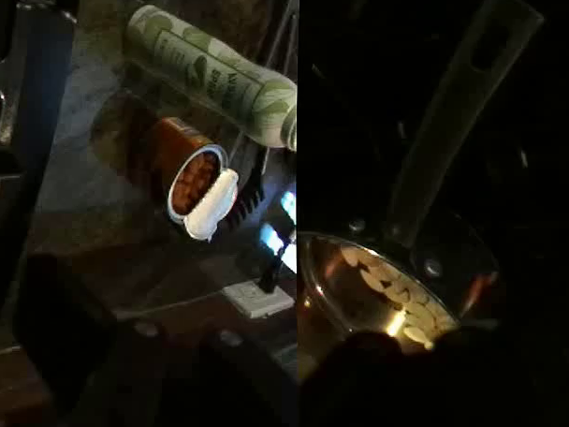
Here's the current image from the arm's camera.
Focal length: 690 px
the open can at pixel (178,149) depth (from camera): 43.7 centimeters
the spot at (153,356) depth (from camera): 11.0 centimeters
the spot at (144,390) depth (from camera): 10.2 centimeters
the spot at (531,344) depth (from camera): 12.3 centimeters
the spot at (181,39) depth (from camera): 39.3 centimeters
the spot at (554,391) depth (from camera): 11.1 centimeters
